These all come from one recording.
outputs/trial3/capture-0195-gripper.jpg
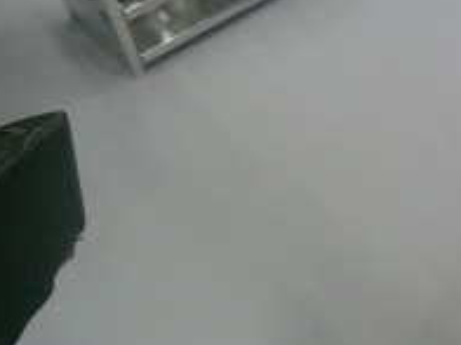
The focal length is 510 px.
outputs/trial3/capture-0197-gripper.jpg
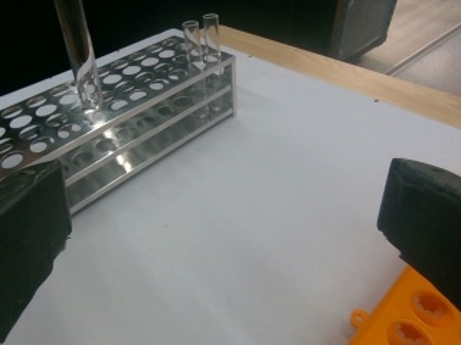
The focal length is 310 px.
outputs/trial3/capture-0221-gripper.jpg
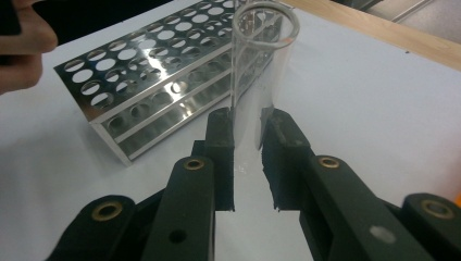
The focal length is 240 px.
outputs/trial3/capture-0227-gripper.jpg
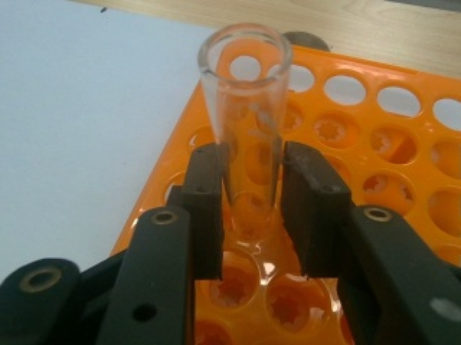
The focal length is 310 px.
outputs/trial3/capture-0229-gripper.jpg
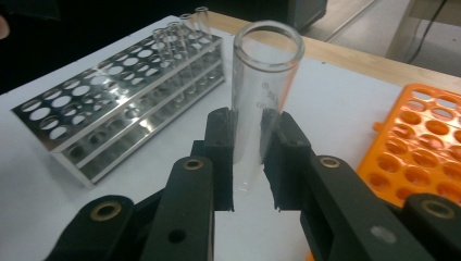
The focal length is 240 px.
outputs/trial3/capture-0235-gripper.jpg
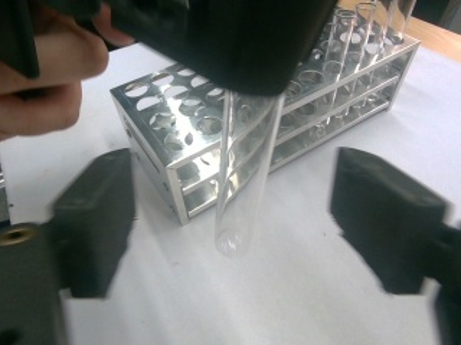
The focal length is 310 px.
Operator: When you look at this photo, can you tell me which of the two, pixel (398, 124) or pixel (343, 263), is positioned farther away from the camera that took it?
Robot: For pixel (398, 124) versus pixel (343, 263), the deeper object is pixel (398, 124).
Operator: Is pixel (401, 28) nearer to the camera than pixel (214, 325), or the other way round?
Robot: Of pixel (401, 28) and pixel (214, 325), the one nearer the lens is pixel (214, 325).
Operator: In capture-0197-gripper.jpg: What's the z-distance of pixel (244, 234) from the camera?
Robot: The depth at pixel (244, 234) is 25.4 cm.
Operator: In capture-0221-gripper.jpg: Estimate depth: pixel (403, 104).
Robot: The camera sees pixel (403, 104) at a depth of 26.3 cm.
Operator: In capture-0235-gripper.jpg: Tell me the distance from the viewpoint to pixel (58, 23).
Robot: Along the camera's viewing axis, pixel (58, 23) is 12.4 cm out.
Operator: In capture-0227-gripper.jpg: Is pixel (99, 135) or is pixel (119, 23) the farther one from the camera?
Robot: Between pixel (99, 135) and pixel (119, 23), the object deeper in the scene is pixel (119, 23).
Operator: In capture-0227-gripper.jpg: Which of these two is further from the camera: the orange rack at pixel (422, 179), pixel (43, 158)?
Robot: Of the orange rack at pixel (422, 179) and pixel (43, 158), the one farther from the camera is pixel (43, 158).
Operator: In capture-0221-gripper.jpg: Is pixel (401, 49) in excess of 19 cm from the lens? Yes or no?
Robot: yes
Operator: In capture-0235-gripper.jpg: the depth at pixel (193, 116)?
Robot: The distance from the camera to pixel (193, 116) is 22.1 cm.
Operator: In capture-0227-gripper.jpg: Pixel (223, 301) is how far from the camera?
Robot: The camera is separated from pixel (223, 301) by 10.1 cm.
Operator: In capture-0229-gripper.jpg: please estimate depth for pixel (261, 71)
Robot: As far as I can tell, pixel (261, 71) is 6.2 cm from the camera.
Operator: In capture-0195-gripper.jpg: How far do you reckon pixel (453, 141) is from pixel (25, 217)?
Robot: The 3D distance between pixel (453, 141) and pixel (25, 217) comes to 20.5 cm.
